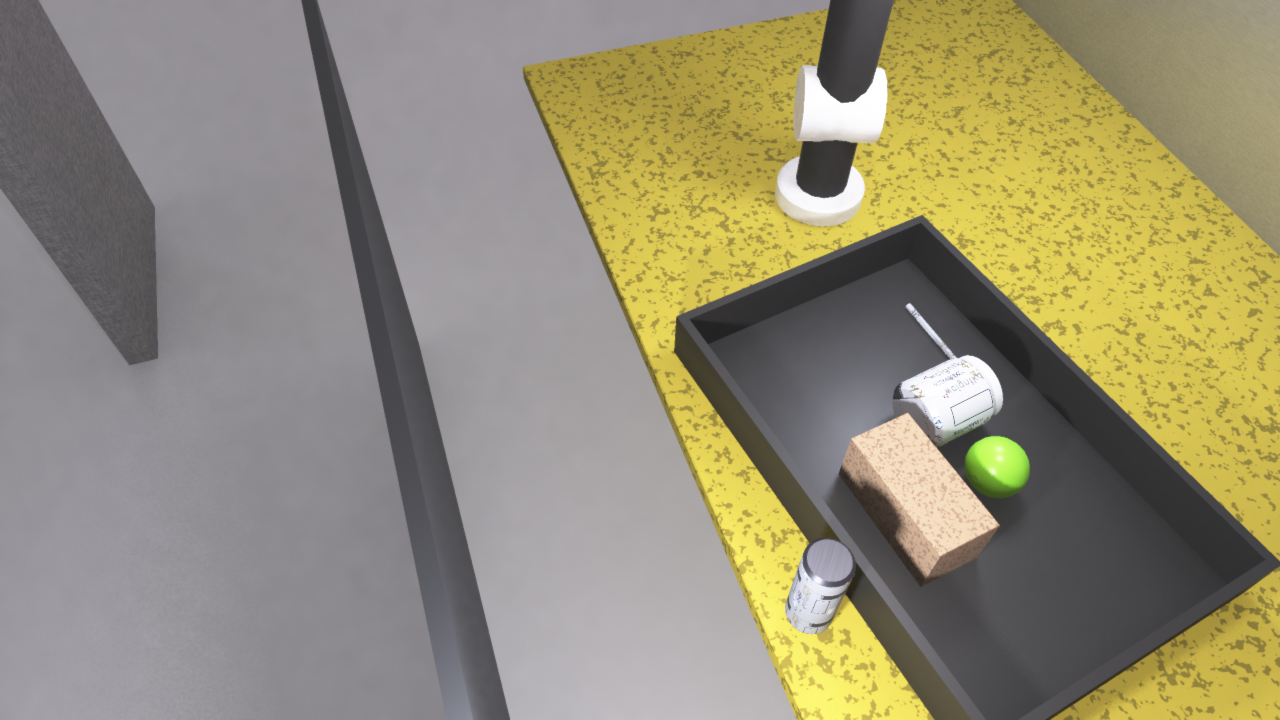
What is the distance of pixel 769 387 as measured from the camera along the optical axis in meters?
1.186

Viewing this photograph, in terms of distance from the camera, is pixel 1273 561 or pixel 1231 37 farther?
pixel 1231 37

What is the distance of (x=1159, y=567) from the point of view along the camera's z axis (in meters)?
1.038

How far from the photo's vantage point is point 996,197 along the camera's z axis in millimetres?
1415

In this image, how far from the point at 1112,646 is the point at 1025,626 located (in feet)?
0.300

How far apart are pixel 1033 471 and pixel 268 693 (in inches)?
52.45

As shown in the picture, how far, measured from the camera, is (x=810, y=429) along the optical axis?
1147mm

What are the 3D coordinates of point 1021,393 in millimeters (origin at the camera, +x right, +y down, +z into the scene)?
(498, 44, 1184)

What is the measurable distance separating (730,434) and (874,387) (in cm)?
20.6

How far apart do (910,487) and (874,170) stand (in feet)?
2.077

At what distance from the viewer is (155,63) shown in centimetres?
273.9

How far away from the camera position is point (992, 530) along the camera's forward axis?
3.213ft

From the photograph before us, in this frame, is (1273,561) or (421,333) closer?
(1273,561)

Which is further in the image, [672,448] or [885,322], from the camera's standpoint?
[672,448]

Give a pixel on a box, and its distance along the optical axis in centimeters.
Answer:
[916, 499], 99.6 centimeters

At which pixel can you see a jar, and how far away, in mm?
(950, 398), 1073 mm

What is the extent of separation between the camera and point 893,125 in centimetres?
151.9

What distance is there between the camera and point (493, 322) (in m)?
2.141

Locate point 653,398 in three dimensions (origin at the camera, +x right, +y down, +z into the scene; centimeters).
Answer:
(3.0, 8.5, 201.3)
